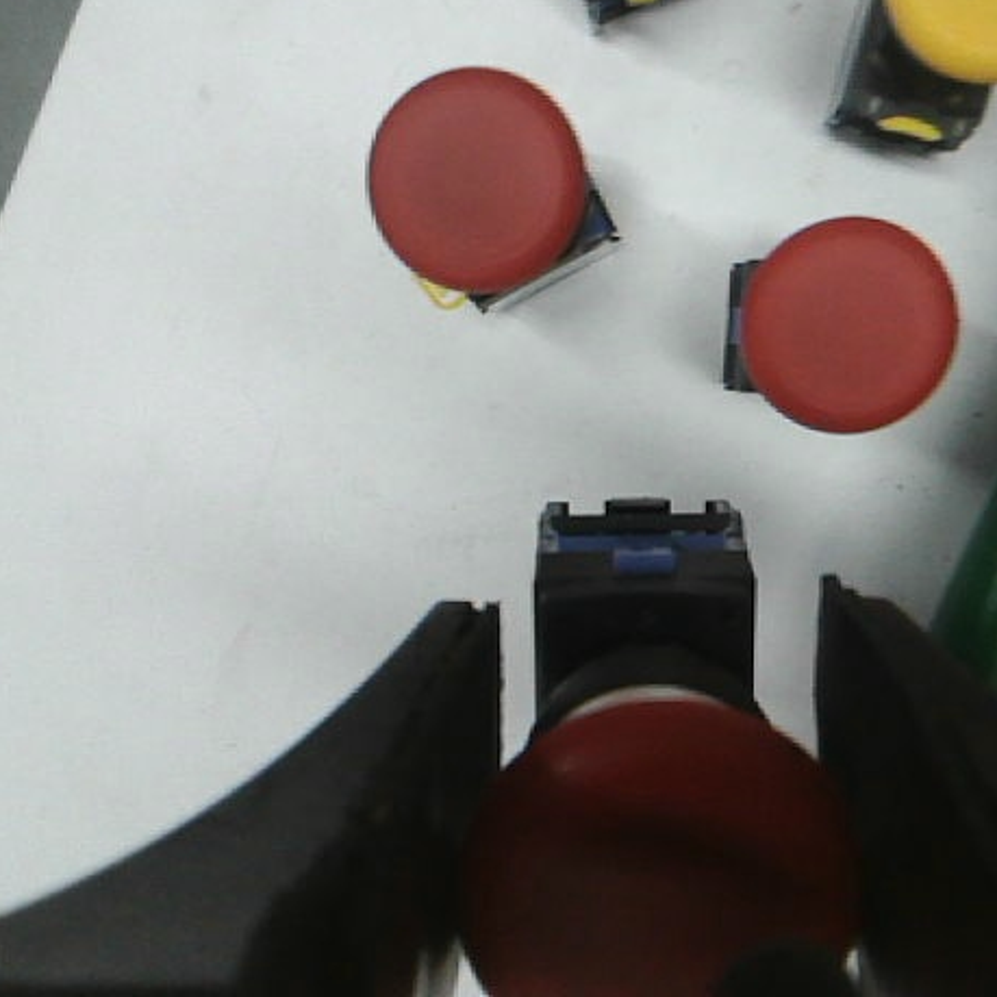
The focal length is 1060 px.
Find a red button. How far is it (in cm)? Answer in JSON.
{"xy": [476, 172], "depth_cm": 18.6}
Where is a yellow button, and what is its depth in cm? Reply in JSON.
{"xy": [985, 18], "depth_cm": 18.2}
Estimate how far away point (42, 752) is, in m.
0.273
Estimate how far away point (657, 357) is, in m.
0.263
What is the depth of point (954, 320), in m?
0.188
